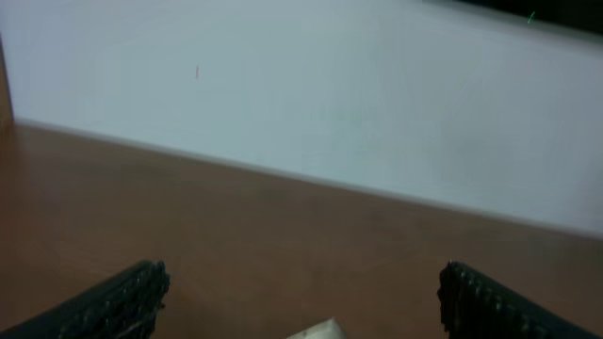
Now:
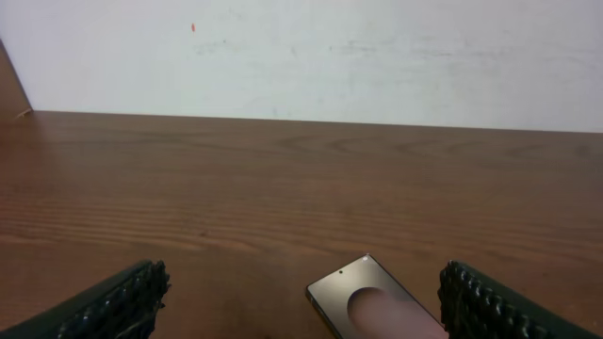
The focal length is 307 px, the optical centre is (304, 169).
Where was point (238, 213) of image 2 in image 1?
[211, 261]
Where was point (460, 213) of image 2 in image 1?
[420, 287]
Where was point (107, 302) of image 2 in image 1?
on the gripper
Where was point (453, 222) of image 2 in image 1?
[414, 296]
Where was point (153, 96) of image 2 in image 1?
[143, 129]
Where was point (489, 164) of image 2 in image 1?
[451, 241]
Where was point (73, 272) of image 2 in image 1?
[27, 306]
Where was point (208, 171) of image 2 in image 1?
[186, 213]
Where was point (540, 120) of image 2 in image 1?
[498, 205]
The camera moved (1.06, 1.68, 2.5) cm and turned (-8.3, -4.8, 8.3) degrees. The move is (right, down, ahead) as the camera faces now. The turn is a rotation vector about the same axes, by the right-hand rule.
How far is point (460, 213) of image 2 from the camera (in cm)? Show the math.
In image 1: (420, 287)
Lens distortion: small
Corrected for the turn = (420, 287) rotated by (8.3, 4.8, -8.3) degrees = (458, 222)
Disparity in y = 222 − 213 = 9 px, too small to triangulate
Depth ≈ 38.7 cm
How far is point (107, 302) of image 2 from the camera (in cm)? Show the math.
In image 1: it moves with the camera, so can't triangulate
Depth ≈ 7.3 cm
